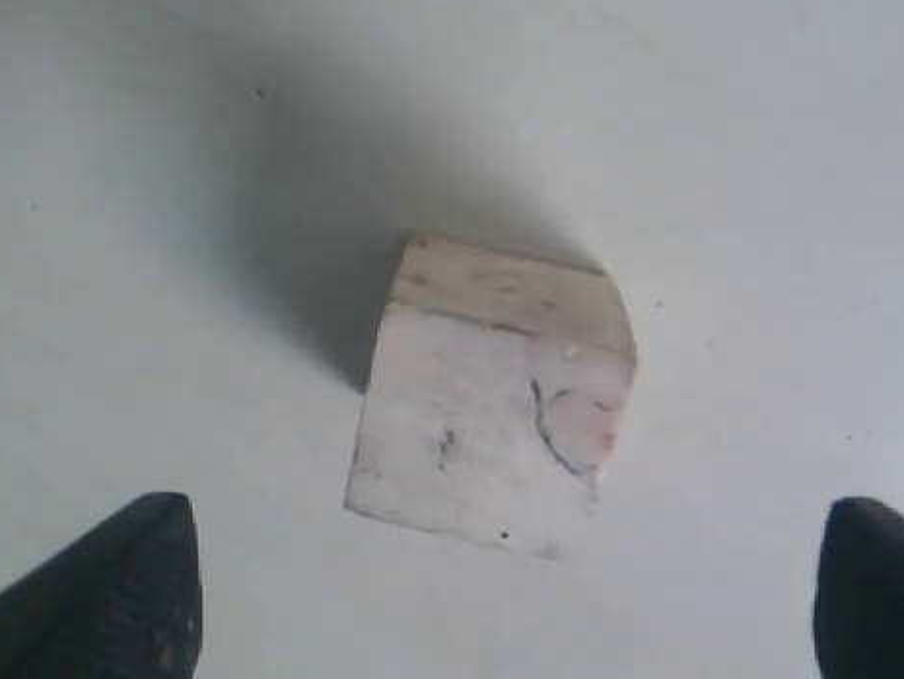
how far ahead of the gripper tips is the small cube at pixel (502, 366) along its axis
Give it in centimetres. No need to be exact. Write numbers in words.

three centimetres

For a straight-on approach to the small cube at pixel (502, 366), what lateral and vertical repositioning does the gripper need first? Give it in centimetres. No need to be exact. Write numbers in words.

right: zero centimetres, then up: one centimetre

